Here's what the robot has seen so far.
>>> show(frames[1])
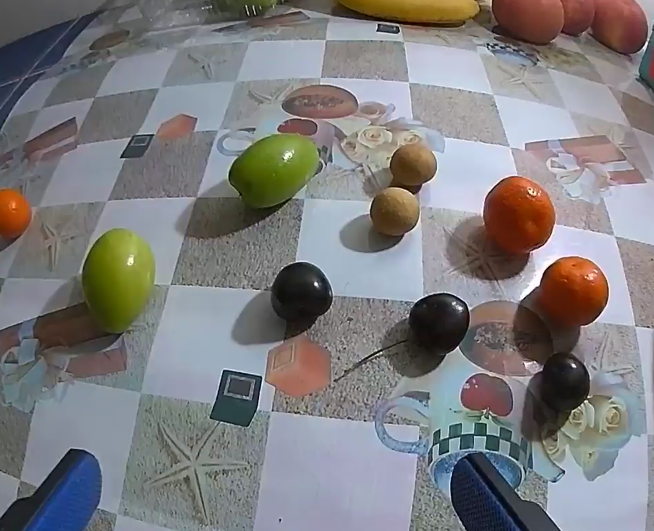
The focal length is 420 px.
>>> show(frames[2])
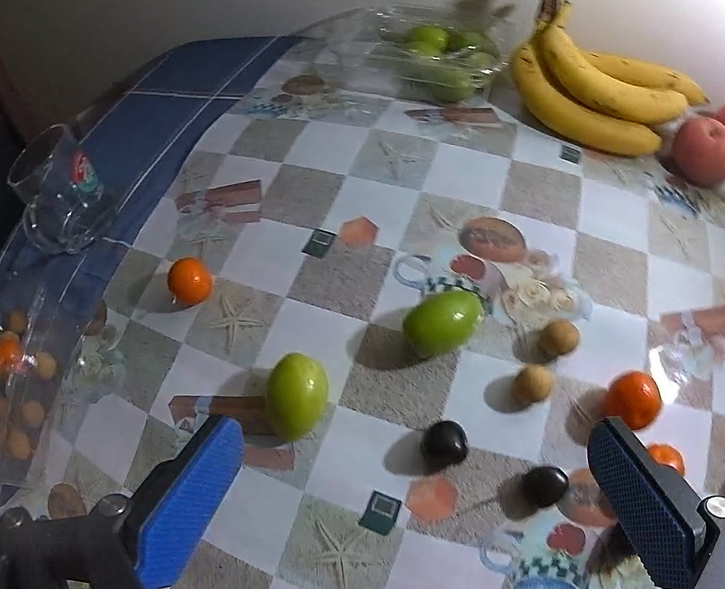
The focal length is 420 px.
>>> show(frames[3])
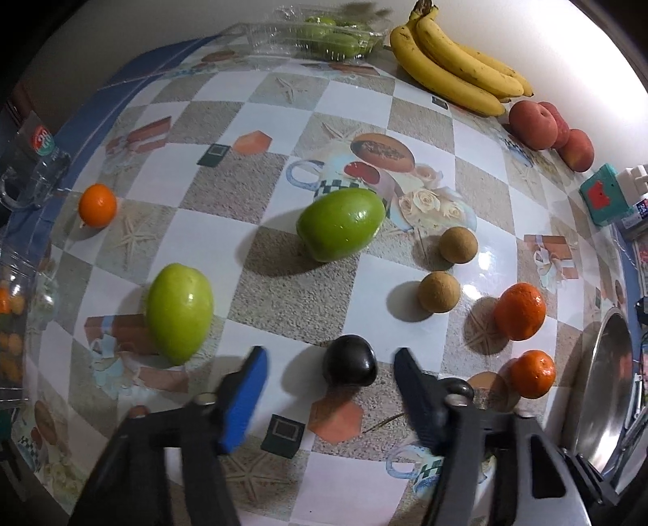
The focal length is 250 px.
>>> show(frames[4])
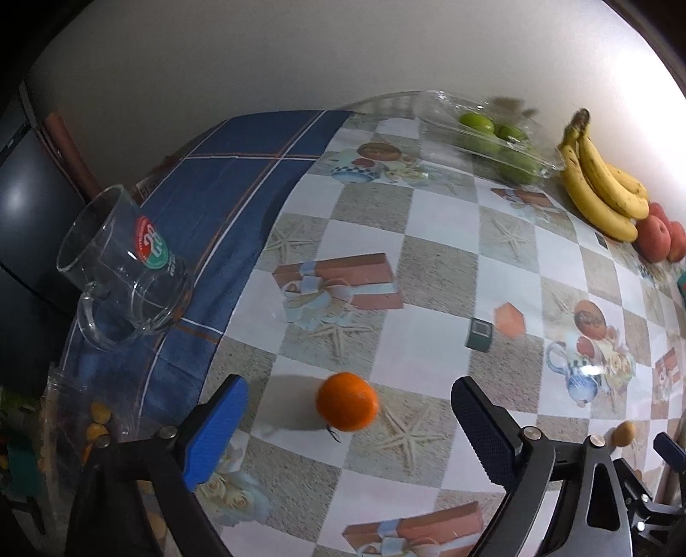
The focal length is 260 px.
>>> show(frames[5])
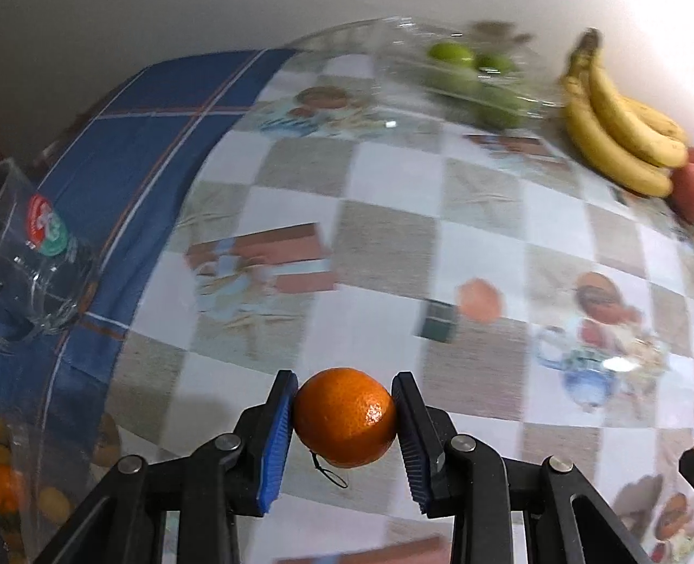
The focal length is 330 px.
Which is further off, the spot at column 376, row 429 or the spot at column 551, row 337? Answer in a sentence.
I'd go with the spot at column 551, row 337.

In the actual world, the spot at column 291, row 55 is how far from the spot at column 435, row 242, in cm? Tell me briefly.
Around 31.5 cm.

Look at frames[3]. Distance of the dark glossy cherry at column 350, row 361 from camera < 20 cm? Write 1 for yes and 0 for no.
1

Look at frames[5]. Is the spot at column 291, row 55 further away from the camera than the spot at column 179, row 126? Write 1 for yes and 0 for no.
1

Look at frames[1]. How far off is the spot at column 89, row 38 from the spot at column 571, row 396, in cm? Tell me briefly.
Around 57.8 cm, point to point.

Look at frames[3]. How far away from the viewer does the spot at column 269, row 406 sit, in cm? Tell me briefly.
Depth: 12.4 cm.

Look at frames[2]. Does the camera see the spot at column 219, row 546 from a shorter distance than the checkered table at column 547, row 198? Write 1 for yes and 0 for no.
1

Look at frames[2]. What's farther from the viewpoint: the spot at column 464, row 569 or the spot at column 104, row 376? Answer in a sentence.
It's the spot at column 104, row 376.

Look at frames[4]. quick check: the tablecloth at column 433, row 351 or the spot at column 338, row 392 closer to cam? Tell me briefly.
Going with the spot at column 338, row 392.

